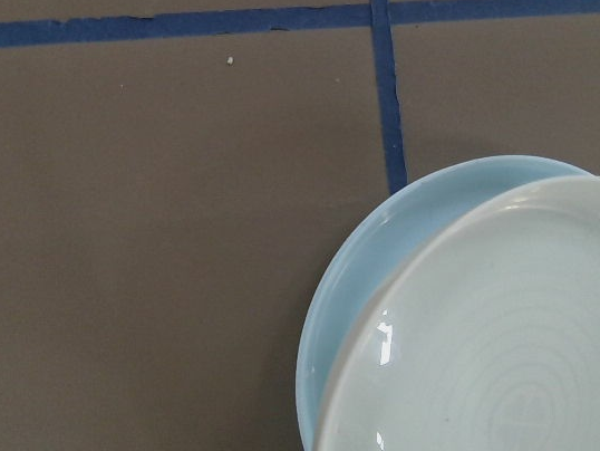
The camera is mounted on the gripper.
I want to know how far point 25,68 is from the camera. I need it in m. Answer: approximately 0.214 m
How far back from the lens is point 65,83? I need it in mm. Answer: approximately 218 mm
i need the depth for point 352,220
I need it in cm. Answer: approximately 25.0 cm
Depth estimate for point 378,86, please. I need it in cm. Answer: approximately 25.3 cm
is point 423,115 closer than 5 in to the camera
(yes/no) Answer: no
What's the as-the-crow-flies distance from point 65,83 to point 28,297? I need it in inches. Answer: approximately 3.6 in
